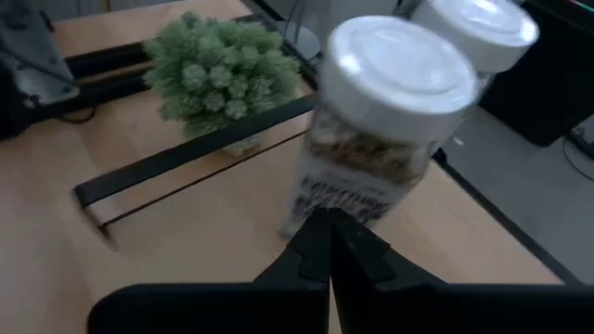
(1) 30 cm — is the spot at pixel (489,34) closer than that to the camera?
A) Yes B) No
Solution: A)
(2) Please report the distance between the lens and the spot at pixel (225,242).
A) 10.3 cm B) 24.0 cm C) 15.7 cm
Solution: C)
(3) how far away is the spot at pixel (4,157) from the spot at pixel (550,193)
A) 108.8 cm B) 198.4 cm
Solution: B)
(4) Between the spot at pixel (4,157) and the spot at pixel (550,193), which is further from where the shot was taken?
A) the spot at pixel (550,193) B) the spot at pixel (4,157)
Solution: A)
